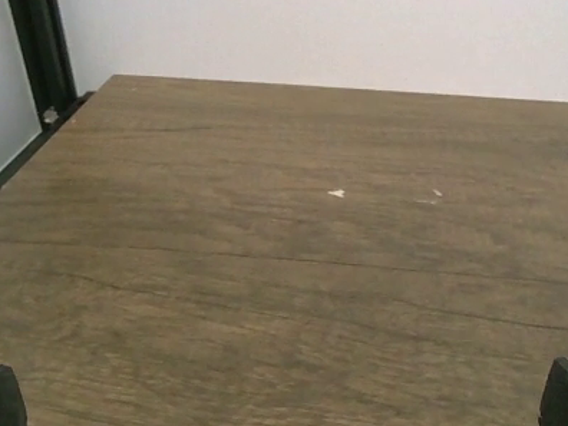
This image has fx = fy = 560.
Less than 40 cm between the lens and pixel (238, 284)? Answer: Yes.
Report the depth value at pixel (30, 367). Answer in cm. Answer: 24.4 cm.
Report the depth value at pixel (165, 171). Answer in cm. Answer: 37.7 cm.
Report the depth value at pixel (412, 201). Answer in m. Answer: 0.349 m.
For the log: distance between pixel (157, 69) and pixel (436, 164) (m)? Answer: 0.269 m.
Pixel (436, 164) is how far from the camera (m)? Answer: 0.386 m.
